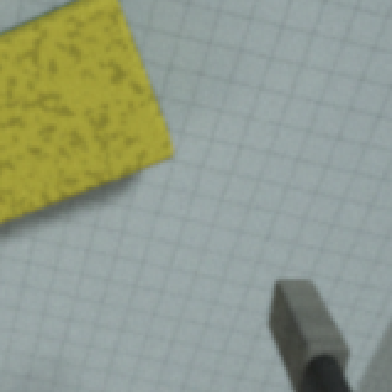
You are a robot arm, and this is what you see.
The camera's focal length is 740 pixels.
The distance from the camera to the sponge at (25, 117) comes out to 24 cm.
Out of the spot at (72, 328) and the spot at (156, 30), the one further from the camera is the spot at (72, 328).
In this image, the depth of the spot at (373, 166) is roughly 30 cm.
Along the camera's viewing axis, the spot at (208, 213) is 30 cm out.
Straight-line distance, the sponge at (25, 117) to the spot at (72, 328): 11 cm.
